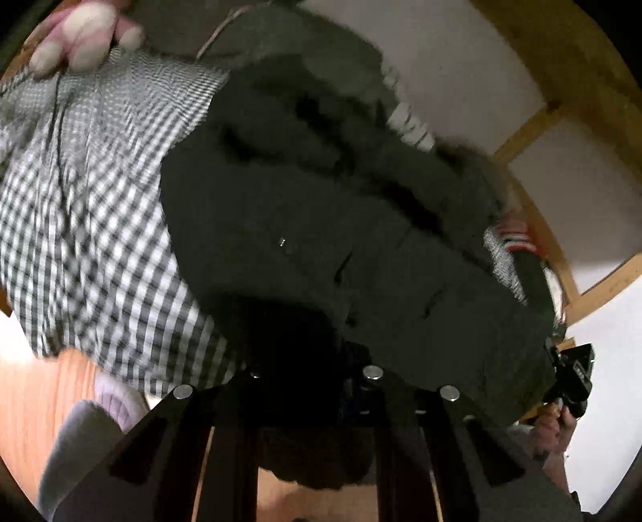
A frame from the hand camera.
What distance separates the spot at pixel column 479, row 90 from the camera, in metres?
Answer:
0.885 metres
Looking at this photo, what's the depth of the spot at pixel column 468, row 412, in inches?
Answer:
2.3 inches
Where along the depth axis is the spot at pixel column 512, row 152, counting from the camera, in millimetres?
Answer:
1142 millimetres
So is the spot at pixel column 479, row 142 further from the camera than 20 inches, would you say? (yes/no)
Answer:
Yes
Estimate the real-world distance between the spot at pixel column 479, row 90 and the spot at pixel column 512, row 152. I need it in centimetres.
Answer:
53.2 centimetres
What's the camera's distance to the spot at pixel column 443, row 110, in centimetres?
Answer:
104.2 centimetres
